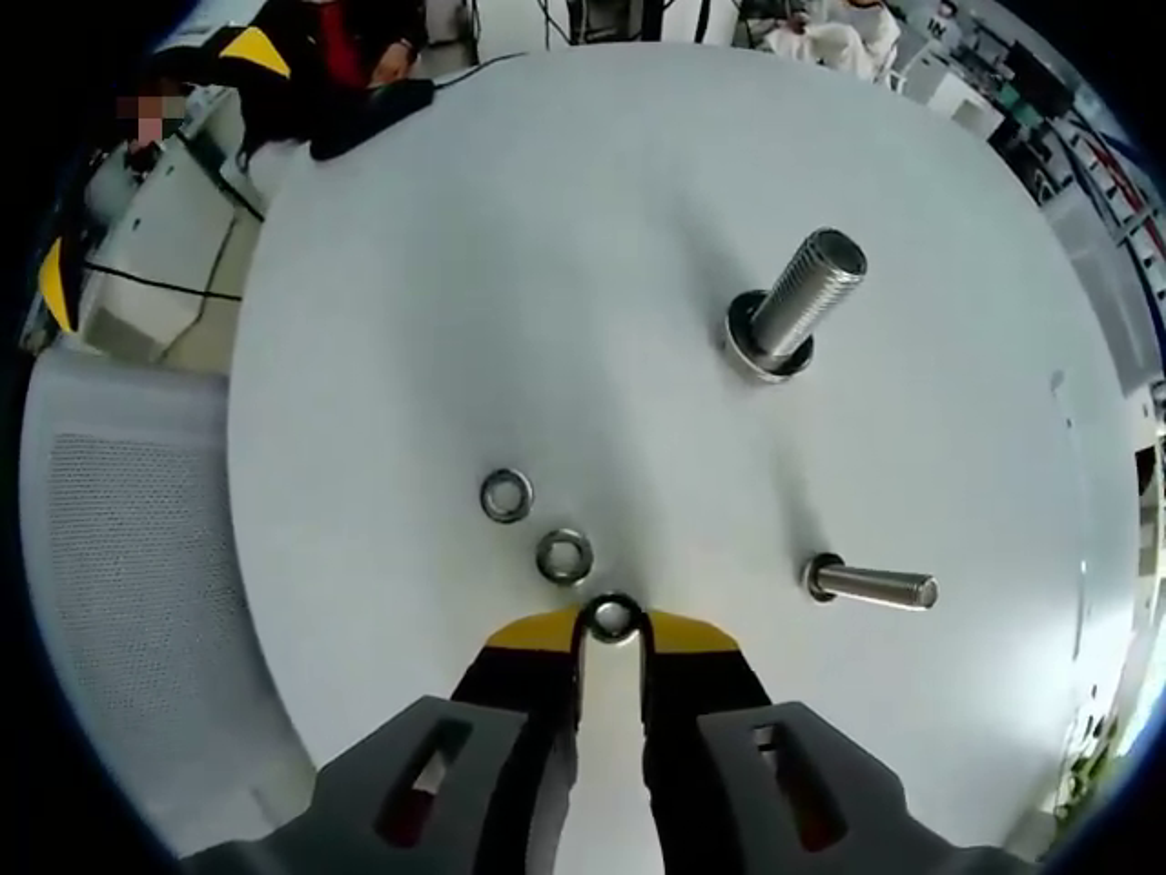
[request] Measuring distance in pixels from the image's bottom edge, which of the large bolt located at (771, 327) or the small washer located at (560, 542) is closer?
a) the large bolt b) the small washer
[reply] b
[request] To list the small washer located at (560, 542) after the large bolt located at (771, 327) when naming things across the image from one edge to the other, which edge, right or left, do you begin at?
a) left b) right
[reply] b
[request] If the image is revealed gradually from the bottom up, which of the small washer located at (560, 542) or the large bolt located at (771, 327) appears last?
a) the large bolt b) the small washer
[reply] a
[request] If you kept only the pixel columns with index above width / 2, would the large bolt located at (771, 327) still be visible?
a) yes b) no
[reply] a
